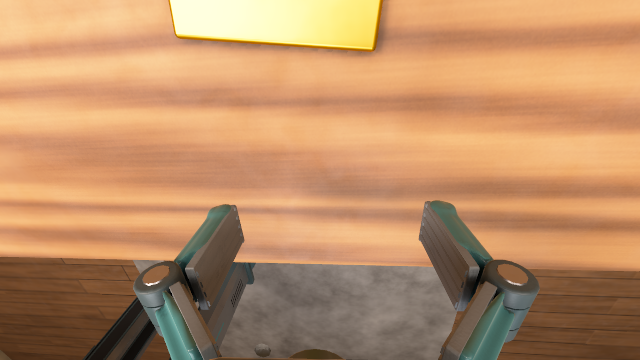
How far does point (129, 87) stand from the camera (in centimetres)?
18.6

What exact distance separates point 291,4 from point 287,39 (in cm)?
1.8

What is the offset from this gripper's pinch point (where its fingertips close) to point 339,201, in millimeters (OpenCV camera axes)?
(12, -3, 82)

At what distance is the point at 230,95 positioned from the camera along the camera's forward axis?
0.182 m

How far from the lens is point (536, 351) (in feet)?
4.819

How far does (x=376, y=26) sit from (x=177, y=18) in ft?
0.403

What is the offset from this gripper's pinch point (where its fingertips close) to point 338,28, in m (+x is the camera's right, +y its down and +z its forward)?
(0.006, -0.113, 0.016)

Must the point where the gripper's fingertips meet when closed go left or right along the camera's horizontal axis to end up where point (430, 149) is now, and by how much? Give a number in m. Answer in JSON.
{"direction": "right", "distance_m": 0.078}

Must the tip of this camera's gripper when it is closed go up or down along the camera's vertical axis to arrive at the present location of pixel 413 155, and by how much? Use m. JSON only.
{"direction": "up", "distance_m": 0.041}

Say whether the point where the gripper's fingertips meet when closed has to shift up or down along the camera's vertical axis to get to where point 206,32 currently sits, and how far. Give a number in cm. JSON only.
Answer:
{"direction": "up", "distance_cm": 11.5}

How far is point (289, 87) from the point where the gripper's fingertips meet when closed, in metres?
0.100

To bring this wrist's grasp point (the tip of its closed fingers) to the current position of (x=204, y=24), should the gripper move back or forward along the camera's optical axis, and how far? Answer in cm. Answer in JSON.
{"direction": "forward", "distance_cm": 2.1}

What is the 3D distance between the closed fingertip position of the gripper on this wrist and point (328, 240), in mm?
109

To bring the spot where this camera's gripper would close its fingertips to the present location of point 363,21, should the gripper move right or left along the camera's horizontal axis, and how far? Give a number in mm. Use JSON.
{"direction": "right", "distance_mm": 21}

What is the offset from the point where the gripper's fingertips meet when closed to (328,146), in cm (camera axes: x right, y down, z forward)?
(0.2, -4.8, 5.9)

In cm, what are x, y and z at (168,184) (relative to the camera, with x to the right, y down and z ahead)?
(-13.6, 0.4, 22.4)

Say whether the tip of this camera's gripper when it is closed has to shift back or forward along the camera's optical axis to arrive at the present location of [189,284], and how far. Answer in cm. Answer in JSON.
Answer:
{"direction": "back", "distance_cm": 3.3}

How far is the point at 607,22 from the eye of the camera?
14.4 centimetres

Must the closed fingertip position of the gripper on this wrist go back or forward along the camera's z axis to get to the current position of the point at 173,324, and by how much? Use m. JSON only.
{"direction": "back", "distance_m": 0.055}
